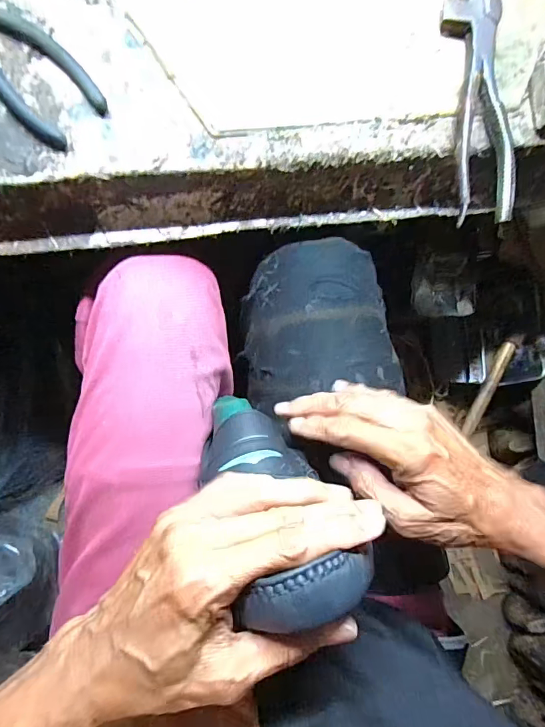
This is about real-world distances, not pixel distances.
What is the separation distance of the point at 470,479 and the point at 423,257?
0.505 m

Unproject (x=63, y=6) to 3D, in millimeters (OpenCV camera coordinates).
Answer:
(-150, -256, 342)

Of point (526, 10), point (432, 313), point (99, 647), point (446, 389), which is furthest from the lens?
point (446, 389)

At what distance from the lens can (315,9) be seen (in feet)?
1.175

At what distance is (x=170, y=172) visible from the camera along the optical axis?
34.6cm

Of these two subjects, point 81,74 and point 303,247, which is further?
point 303,247

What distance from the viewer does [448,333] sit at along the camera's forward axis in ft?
2.779

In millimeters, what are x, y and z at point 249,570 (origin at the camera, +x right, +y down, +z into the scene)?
(-11, 99, 213)

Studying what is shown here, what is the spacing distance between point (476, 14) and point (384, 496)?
0.365 metres

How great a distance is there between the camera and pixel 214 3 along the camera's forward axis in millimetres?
350

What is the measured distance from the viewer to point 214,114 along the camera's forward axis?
34.8cm

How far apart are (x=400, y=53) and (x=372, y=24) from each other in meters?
0.030

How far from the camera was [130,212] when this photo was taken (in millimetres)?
388

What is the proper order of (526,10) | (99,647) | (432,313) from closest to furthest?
(99,647), (526,10), (432,313)

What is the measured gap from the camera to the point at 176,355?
0.393 meters

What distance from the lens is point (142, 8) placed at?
0.345 metres

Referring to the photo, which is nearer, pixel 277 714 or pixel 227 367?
pixel 277 714

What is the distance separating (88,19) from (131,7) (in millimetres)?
32

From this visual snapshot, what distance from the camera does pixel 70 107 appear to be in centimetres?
33.9

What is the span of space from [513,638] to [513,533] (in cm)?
86.3

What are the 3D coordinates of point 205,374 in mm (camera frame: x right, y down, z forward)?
(-60, 11, 410)

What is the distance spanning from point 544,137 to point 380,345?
0.688 feet

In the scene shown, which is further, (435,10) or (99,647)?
(435,10)
